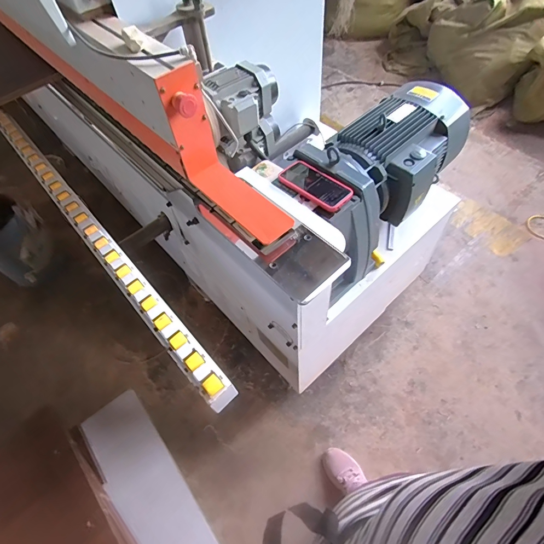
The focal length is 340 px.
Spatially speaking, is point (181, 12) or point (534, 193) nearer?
point (181, 12)

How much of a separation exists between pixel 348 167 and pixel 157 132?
1.410ft

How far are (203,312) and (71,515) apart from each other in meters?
0.861

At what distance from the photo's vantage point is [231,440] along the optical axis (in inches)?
50.26

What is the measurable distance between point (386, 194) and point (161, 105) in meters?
0.567

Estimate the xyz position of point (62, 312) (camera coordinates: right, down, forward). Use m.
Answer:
(-0.977, 0.188, 1.599)

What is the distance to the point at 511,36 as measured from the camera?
2.026 m

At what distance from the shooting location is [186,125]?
25.82 inches

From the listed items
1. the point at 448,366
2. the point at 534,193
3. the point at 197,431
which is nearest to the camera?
the point at 197,431

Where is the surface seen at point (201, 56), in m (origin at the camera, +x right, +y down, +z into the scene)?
(-0.163, -0.498, 0.793)

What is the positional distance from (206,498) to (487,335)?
128.8cm

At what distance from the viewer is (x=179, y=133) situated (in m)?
0.656

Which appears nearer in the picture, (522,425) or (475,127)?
(522,425)

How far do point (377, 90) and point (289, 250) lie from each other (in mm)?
2286

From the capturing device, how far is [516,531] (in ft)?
0.681

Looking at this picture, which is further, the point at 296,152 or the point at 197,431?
the point at 197,431

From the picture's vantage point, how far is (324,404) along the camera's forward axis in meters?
1.379

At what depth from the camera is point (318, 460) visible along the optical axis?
4.081ft

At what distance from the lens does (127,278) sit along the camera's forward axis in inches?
26.06

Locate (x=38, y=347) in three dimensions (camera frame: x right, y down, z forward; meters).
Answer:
(-1.018, 0.327, 1.491)

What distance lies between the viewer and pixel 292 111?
1.235 metres

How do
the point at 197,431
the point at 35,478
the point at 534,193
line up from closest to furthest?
the point at 35,478, the point at 197,431, the point at 534,193

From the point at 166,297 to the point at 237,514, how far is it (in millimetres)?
927
